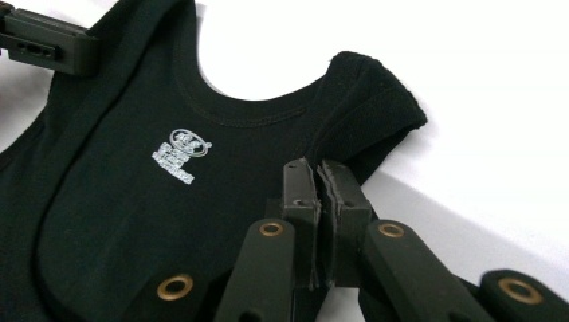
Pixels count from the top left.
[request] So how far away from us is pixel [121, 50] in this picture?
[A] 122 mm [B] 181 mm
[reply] [B] 181 mm
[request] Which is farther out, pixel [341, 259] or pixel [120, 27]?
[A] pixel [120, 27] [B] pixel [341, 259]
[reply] [A] pixel [120, 27]
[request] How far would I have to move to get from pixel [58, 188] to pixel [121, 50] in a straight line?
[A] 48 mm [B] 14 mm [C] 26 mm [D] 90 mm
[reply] [D] 90 mm
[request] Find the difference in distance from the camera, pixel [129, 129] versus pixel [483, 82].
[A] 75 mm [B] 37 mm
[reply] [B] 37 mm
